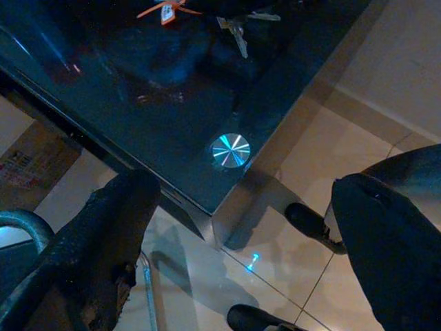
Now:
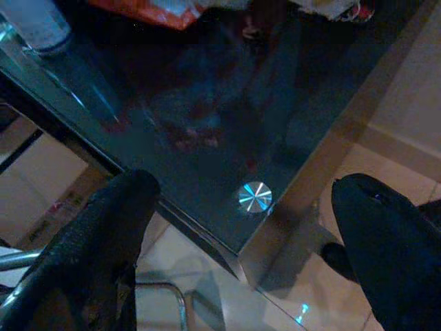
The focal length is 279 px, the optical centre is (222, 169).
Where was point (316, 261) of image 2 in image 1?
[280, 220]
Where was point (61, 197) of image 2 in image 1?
[3, 157]
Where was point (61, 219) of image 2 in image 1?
[6, 183]
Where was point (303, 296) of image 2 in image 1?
[264, 253]
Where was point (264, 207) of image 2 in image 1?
[240, 163]
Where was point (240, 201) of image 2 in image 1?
[214, 155]
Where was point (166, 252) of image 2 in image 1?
hidden
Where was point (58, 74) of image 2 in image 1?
out of view
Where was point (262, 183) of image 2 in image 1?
[239, 136]
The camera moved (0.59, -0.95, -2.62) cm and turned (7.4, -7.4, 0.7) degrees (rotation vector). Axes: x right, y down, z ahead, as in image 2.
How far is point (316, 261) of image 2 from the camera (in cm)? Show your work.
In image 1: (280, 220)
Lens distortion: small
Without the rotation = (280, 220) rotated by (-7.4, 7.4, -0.7) degrees = (322, 260)
Disparity in x = 322 - 316 = 6 px, too small to triangulate
Depth by eye ≈ 74.6 cm
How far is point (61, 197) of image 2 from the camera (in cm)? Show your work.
In image 1: (3, 157)
Lens distortion: small
Without the rotation = (3, 157) rotated by (-7.4, 7.4, -0.7) degrees = (56, 195)
Disparity in x = 56 - 61 = -5 px, too small to triangulate
Depth by eye ≈ 66.8 cm
